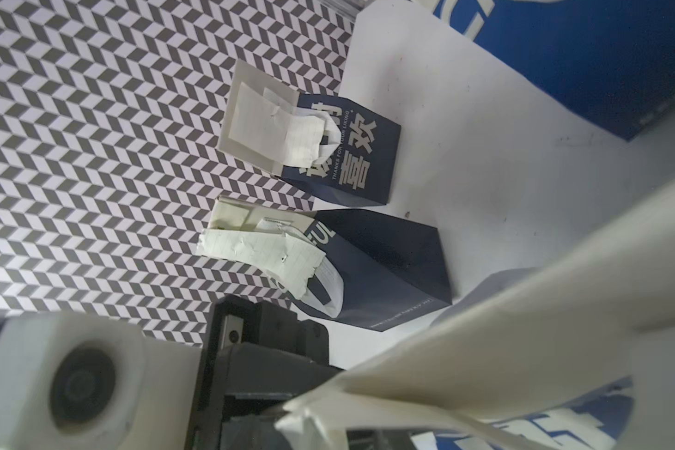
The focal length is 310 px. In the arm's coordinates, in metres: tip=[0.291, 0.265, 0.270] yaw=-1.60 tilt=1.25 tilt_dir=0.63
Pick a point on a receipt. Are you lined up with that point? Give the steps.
Receipt: at (265, 124)
Going straight down, the gripper lands at: (642, 401)
Gap right in the picture ≈ -0.212 m
Gap up in the picture ≈ 0.299 m
Picture right, in the arm's axes = (cos(yaw), sin(yaw)) = (cos(-1.60), sin(-1.60)) = (-0.029, -1.000)
Picture up, in the arm's axes = (-sin(yaw), cos(yaw)) = (1.000, -0.029)
Move = gap right * picture right + gap up * picture up = -0.212 * (-0.029, -1.000) + 0.299 * (1.000, -0.029) = (0.305, 0.203) m
New position = tip + move = (0.291, 0.265) + (0.305, 0.203) = (0.596, 0.468) m
Length of the move = sqrt(0.305^2 + 0.203^2) = 0.366 m
Lined up (within 0.02 m)? 0.366 >= 0.02, so no
